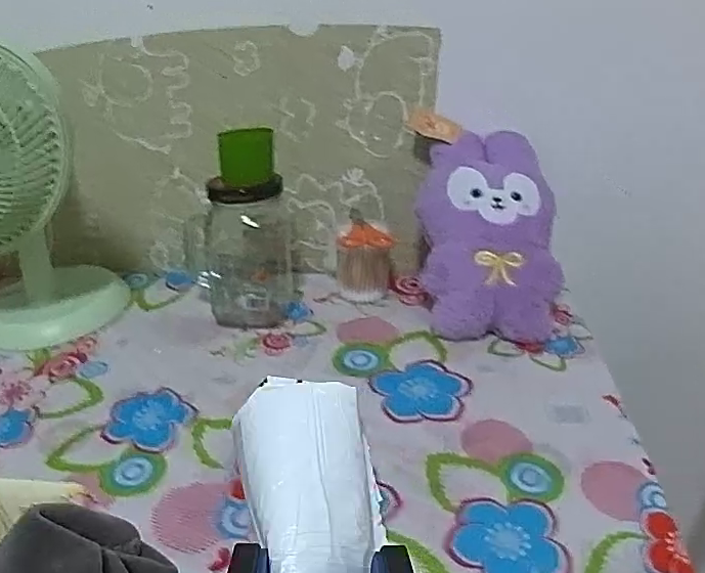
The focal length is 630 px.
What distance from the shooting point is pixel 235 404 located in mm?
491

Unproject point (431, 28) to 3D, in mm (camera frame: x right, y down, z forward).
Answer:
(83, -274, 621)

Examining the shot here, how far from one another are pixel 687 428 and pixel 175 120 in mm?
783

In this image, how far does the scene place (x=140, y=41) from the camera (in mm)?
634

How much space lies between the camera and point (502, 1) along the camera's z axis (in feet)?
1.981

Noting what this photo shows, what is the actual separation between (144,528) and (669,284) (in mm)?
657

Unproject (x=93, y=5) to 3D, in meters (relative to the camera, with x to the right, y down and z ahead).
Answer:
(-0.276, -0.326, 0.614)

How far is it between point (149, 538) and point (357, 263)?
361 mm

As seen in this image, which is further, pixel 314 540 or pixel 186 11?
pixel 186 11

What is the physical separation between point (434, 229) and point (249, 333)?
0.673 feet

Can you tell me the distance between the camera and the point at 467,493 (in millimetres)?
400

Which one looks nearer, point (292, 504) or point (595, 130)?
point (292, 504)

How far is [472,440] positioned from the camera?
0.454 meters

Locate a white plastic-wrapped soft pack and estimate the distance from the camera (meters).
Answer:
(313, 484), 0.124 meters

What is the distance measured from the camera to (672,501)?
858mm

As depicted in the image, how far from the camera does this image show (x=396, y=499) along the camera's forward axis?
396 mm

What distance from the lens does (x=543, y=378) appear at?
53.5 centimetres

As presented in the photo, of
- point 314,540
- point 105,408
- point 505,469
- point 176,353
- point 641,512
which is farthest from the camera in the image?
point 176,353
